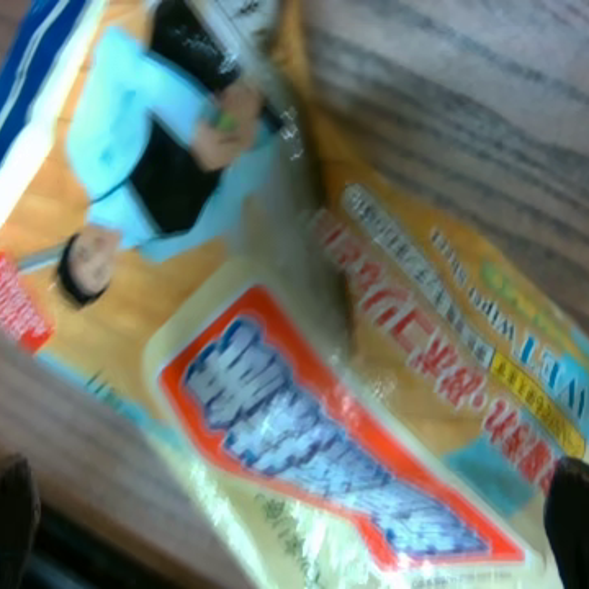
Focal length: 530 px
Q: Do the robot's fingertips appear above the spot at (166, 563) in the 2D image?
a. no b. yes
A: b
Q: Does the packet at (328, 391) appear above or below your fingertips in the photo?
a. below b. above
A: b
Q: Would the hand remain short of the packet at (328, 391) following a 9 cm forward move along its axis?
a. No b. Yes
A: a
